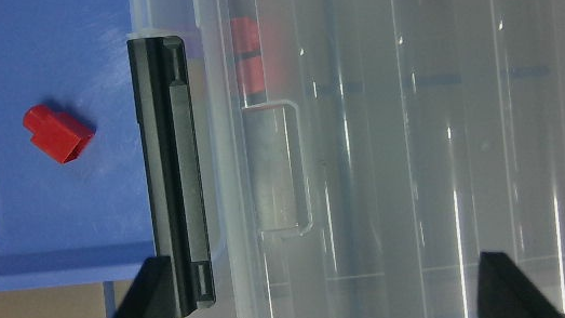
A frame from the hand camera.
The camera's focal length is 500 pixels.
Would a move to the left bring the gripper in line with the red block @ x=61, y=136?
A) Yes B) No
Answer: A) Yes
